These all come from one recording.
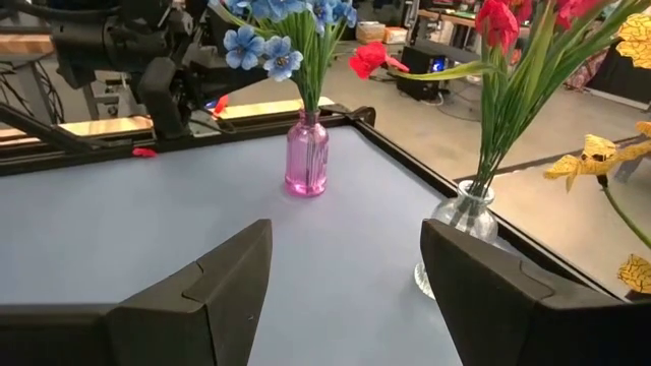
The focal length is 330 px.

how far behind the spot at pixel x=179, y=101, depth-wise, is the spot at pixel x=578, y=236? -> Around 1603 millimetres, I think.
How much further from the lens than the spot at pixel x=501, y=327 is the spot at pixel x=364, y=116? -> That's about 685 millimetres.
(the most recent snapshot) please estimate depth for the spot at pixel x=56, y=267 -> I'd say 358 millimetres.
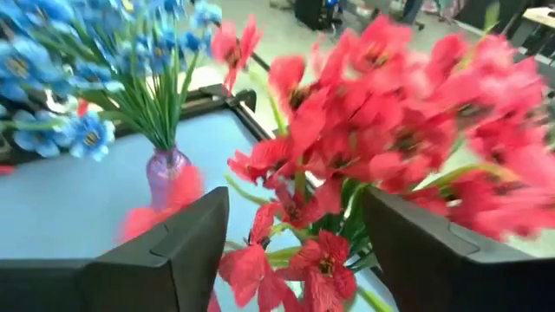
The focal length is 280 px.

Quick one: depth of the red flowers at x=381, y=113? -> Approximately 114 millimetres.
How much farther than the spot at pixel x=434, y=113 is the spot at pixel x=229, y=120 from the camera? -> The spot at pixel x=229, y=120 is 505 millimetres farther back.
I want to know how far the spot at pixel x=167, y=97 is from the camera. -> It's 314 millimetres away.
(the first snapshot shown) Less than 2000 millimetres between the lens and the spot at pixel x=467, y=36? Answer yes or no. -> no
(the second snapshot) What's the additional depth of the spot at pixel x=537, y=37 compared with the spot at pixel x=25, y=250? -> The spot at pixel x=537, y=37 is farther by 1852 millimetres.
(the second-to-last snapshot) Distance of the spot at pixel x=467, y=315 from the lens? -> Roughly 81 millimetres from the viewpoint.
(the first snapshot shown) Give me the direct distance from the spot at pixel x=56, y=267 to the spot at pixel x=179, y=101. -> Close to 240 millimetres.
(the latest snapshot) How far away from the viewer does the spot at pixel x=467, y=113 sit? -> 119 millimetres or so.
